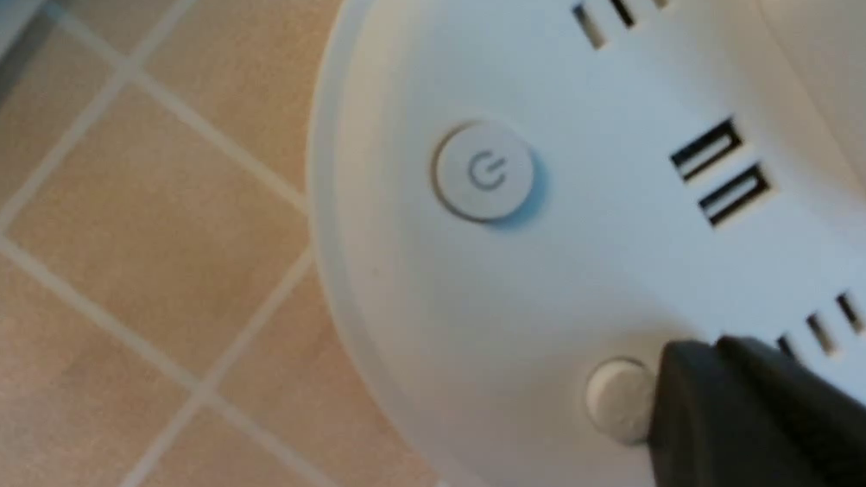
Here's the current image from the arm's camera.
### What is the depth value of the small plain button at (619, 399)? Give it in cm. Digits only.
11.6

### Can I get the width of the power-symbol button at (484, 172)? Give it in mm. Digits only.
15

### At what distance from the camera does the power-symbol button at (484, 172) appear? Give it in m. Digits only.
0.114

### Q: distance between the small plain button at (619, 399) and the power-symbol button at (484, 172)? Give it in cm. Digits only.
3.9

